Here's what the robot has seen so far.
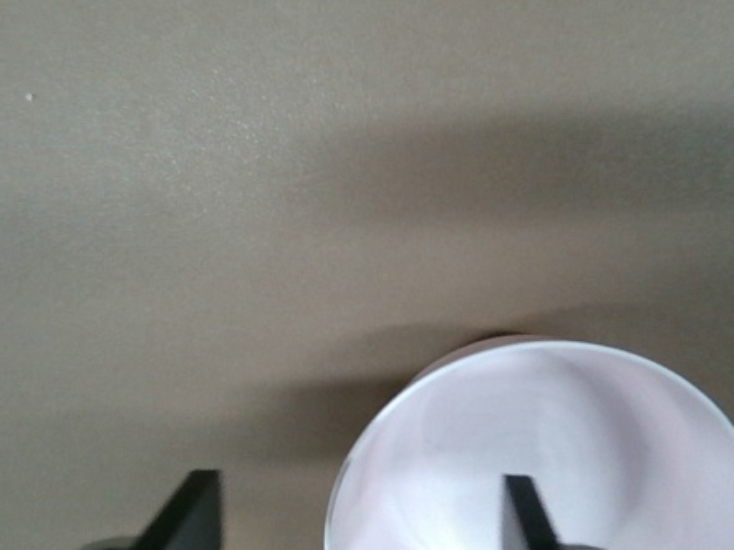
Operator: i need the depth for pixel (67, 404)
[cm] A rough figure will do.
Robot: 22 centimetres
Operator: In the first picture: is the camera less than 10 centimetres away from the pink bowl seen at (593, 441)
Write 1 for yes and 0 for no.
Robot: 0
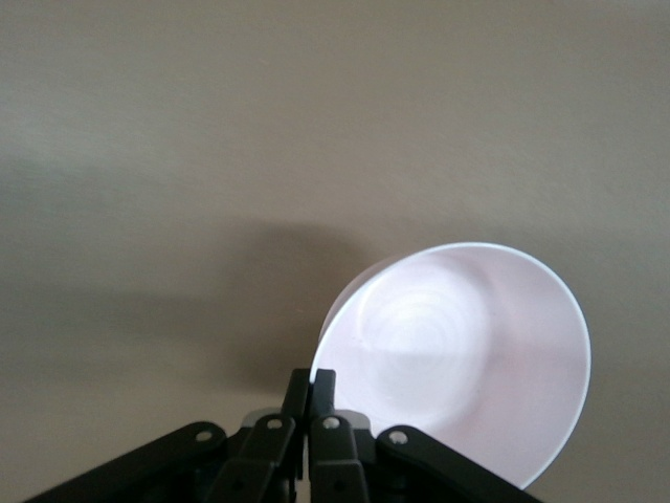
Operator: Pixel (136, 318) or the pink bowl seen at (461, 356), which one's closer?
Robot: the pink bowl seen at (461, 356)
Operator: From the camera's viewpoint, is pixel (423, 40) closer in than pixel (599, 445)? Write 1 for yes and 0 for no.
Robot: 1
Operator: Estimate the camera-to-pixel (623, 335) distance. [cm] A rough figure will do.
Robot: 30 centimetres
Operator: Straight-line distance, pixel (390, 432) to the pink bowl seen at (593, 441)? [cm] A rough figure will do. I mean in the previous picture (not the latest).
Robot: 7 centimetres
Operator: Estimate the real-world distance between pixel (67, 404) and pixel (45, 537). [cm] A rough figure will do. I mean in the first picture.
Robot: 5 centimetres
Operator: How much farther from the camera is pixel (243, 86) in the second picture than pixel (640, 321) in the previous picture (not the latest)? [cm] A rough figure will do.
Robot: 5 centimetres
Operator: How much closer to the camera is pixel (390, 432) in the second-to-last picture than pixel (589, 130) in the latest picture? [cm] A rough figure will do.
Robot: 7 centimetres
